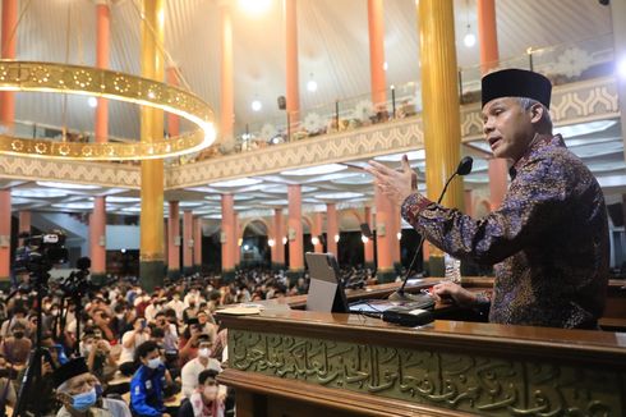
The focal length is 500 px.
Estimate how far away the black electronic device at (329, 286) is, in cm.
169.7
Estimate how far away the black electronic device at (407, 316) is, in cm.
130.6
